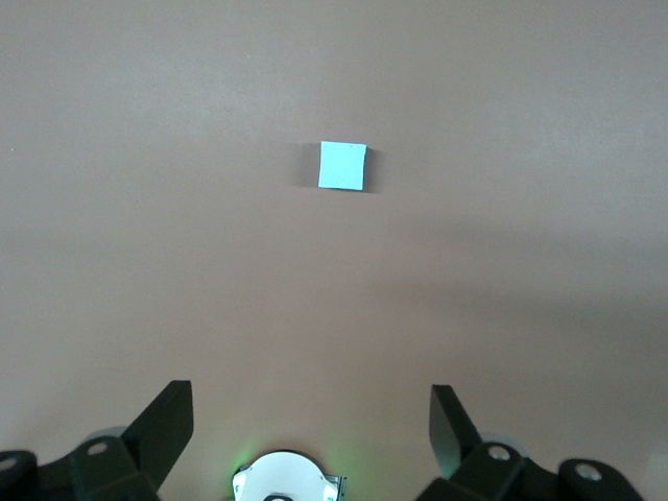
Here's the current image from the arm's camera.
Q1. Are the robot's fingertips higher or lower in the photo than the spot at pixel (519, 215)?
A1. The robot's fingertips are lower in the photo.

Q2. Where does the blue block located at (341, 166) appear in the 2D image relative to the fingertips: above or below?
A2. In the 2D image, the blue block located at (341, 166) is above the fingertips.

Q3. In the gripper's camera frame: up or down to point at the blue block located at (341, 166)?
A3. Aiming the end effector at the blue block located at (341, 166) requires, in the camera image, a move up.

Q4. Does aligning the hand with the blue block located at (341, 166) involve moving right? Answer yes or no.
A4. yes

